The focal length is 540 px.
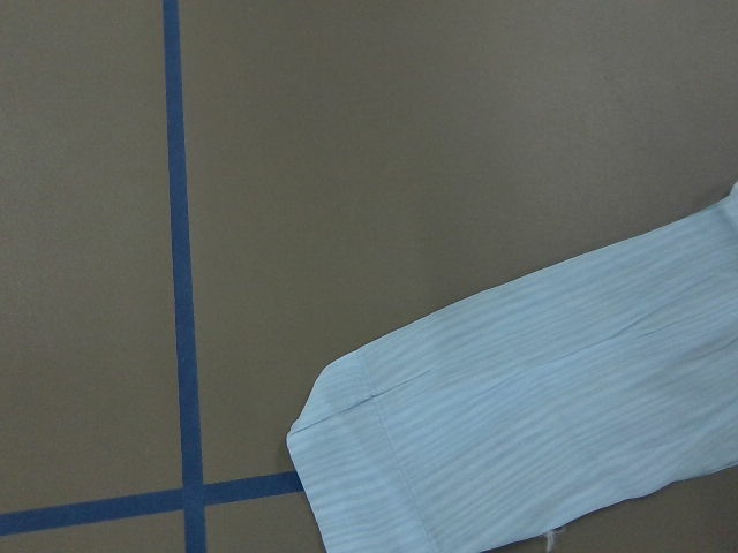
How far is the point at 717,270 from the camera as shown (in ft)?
1.01

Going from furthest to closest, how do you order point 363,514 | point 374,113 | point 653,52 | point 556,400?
point 653,52 > point 374,113 > point 556,400 > point 363,514

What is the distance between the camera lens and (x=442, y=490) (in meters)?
0.27

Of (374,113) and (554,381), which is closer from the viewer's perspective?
(554,381)

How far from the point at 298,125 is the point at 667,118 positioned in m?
0.23

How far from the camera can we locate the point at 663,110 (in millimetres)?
342

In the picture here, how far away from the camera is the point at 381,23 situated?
354 millimetres

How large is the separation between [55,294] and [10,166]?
0.286 ft

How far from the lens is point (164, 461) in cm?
26.7

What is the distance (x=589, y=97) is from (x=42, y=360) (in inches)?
14.02

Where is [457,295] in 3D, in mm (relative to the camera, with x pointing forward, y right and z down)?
(300, 49, 9)

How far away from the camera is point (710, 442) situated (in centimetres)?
27.9

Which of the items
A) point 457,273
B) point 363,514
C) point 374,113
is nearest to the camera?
point 363,514

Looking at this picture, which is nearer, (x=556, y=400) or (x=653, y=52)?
(x=556, y=400)

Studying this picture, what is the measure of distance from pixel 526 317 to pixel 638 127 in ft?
0.49

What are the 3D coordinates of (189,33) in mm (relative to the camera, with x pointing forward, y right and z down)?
(346, -116, -159)

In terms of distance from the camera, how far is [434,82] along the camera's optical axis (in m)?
0.34

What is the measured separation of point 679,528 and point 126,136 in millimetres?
372

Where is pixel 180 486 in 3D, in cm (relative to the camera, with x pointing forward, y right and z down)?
(26.4, -9.3, 10.2)

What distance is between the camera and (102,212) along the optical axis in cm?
30.6

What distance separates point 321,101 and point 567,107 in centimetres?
15.6

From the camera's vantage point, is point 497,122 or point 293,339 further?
point 497,122

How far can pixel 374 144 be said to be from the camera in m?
0.33
